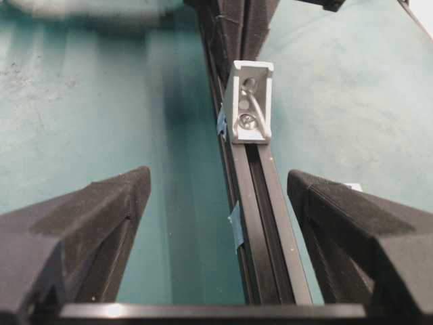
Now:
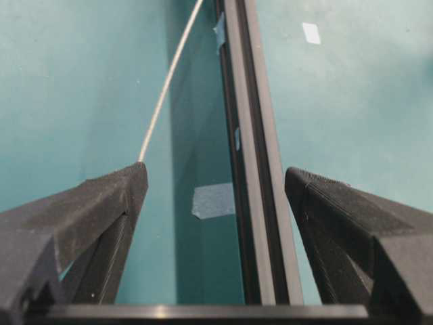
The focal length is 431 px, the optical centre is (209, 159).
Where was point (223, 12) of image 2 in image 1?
[237, 199]
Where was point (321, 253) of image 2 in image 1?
on the gripper
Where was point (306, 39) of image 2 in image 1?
hidden
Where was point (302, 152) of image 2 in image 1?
out of view
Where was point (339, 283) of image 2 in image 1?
on the gripper
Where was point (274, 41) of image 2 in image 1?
hidden
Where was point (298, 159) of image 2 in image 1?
out of view
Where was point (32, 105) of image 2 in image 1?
out of view
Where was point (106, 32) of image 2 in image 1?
hidden
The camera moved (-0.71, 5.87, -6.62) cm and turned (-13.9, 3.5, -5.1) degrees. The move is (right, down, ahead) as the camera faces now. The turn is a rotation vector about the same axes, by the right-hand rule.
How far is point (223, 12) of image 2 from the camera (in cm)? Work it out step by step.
Match in image 1: (237, 199)
Lens distortion: small
With the camera's turn undone = (237, 199) rotated by (13.9, -3.5, 5.1) degrees = (212, 95)
Disparity in y = 95 - 12 = 83 px
Pixels from centre = 95 - 159 = -64 px
Depth = (focal length * move down - pixels from centre * move ahead) / disparity = (431 * 5.87 - (-64) * (-6.62)) / 83 = (2529.97 - 423.68) / 83 = 2106.29 / 83 = 25.4 cm
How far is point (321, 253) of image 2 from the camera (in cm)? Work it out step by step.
Match in image 1: it moves with the camera, so can't triangulate
Depth: about 13.3 cm
